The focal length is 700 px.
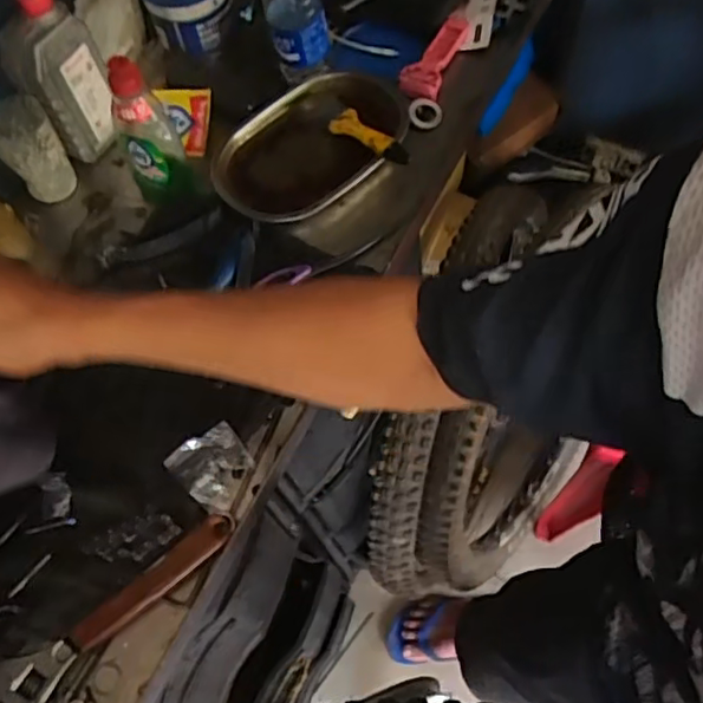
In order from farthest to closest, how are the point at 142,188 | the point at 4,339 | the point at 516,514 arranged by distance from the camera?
the point at 516,514
the point at 142,188
the point at 4,339

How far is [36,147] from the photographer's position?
2.304ft

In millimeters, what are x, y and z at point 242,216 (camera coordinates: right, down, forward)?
(-111, -138, 713)

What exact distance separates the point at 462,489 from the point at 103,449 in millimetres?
449

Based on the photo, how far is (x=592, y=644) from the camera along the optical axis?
591 mm

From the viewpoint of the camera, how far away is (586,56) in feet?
3.761

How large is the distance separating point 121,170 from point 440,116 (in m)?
0.361

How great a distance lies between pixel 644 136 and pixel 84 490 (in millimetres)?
1196

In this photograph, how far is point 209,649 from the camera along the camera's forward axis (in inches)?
26.12

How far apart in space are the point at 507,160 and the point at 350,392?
3.011ft

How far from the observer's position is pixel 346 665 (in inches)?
57.37

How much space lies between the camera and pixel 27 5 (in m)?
0.657

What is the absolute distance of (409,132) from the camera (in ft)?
2.478

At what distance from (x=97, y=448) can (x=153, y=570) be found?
0.400 ft

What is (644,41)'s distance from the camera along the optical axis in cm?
114.9

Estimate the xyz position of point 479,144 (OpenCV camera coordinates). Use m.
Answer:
(0.208, -0.338, 1.134)

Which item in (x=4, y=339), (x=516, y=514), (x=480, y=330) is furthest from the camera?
(x=516, y=514)

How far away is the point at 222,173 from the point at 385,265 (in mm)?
220

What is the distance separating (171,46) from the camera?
828 mm

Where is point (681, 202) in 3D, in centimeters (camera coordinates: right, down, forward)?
(12.2, -5.5, 25.7)

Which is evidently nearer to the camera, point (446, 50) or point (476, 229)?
point (446, 50)

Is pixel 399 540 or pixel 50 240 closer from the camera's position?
pixel 50 240

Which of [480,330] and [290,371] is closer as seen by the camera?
[480,330]
